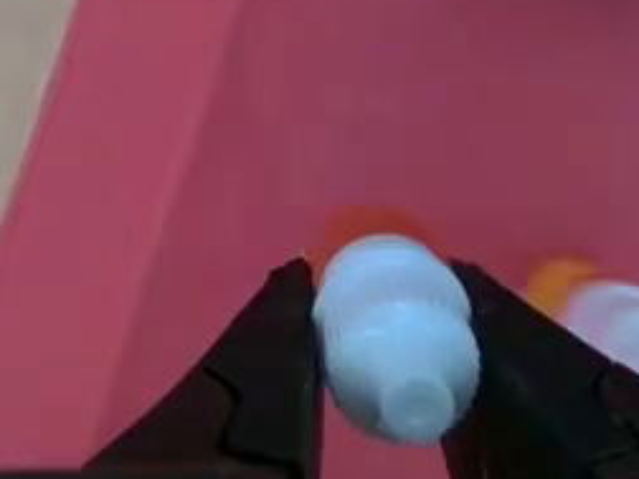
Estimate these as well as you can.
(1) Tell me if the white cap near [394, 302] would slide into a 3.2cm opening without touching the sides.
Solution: yes
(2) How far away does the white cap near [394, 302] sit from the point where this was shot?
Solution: It's 8.0cm away.
